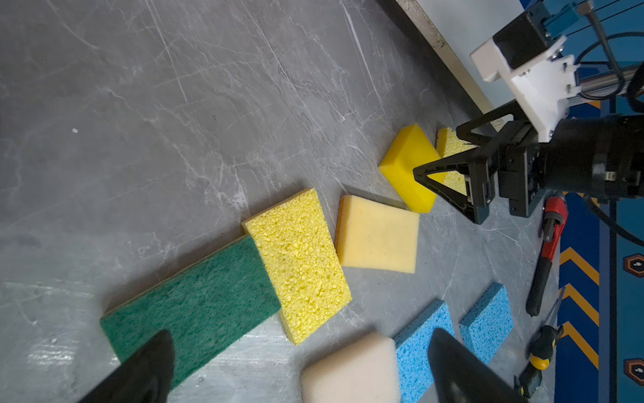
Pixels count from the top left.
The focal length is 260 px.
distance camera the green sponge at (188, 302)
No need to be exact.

19 centimeters

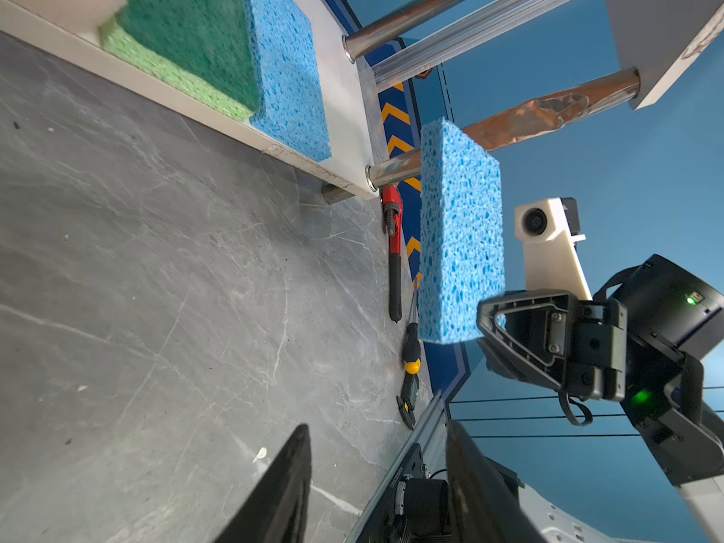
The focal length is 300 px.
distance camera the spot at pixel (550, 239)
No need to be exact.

24 centimeters

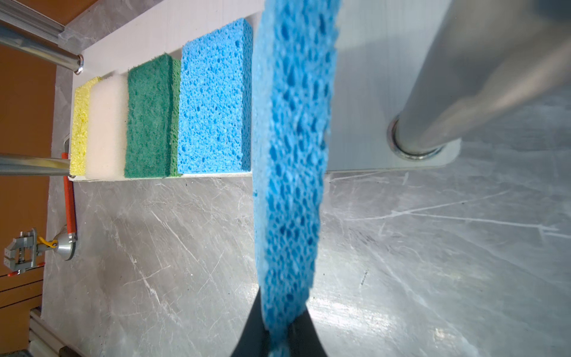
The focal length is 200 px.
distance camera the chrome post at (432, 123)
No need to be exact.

8 centimeters

